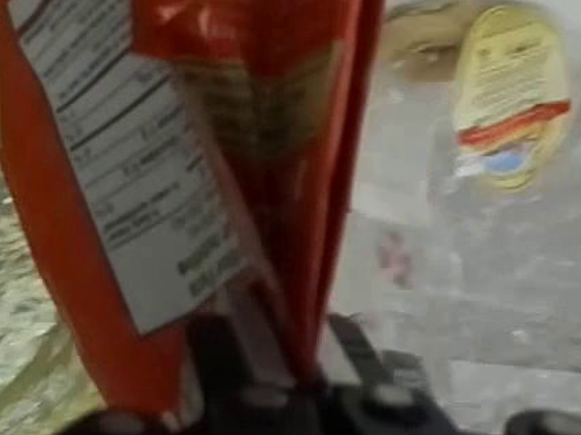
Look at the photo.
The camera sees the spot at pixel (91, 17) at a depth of 7 inches.
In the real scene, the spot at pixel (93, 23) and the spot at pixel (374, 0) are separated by 2 inches, point to point.
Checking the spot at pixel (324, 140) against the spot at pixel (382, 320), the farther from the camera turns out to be the spot at pixel (382, 320).
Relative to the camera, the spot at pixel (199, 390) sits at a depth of 6 inches.
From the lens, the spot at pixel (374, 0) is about 6 inches away.
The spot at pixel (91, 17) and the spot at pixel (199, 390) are 3 inches apart.
